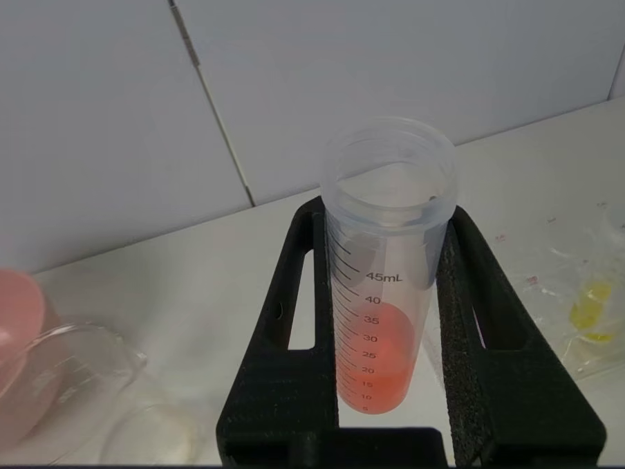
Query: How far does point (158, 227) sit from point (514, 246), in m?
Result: 0.337
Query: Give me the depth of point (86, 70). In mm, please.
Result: 337
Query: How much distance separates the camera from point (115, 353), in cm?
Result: 37.7
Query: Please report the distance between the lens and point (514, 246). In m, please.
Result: 0.365
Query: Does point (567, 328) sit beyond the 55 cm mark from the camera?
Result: No
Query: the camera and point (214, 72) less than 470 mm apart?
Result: Yes
